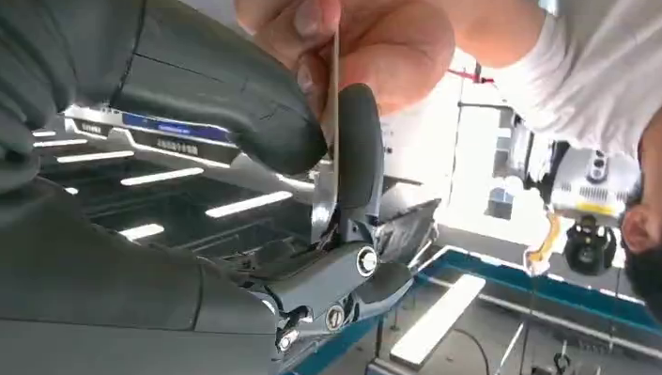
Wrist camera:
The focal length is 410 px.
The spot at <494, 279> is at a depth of 336cm.
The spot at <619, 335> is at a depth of 288cm.
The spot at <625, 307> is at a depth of 288cm.
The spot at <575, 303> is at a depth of 303cm.
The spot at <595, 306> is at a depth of 296cm.
